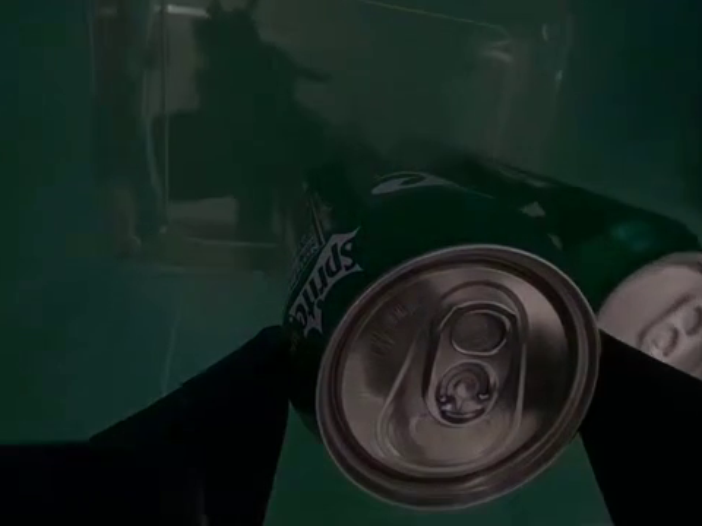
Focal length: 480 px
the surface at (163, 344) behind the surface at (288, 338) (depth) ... 5.3 in.
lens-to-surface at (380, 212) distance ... 3.2 in.
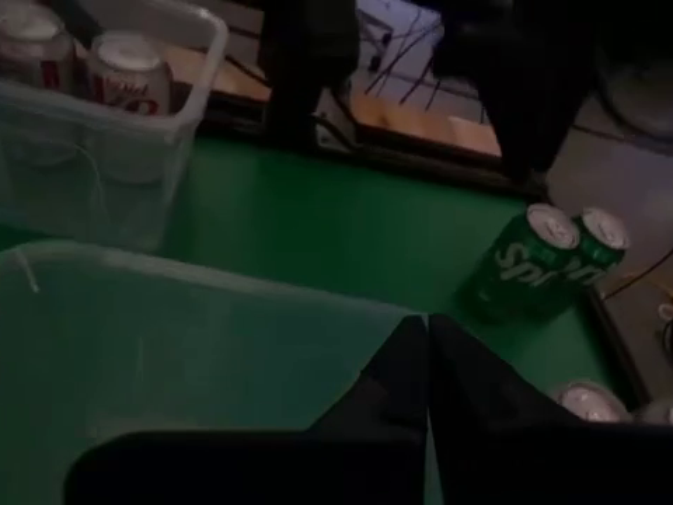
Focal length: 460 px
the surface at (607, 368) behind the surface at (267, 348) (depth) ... 6.8 in.
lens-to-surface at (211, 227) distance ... 17.6 in.
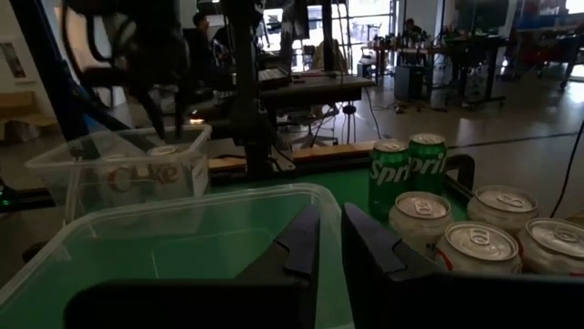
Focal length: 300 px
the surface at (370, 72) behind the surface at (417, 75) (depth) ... 25.7 in.
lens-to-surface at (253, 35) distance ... 23.6 in.
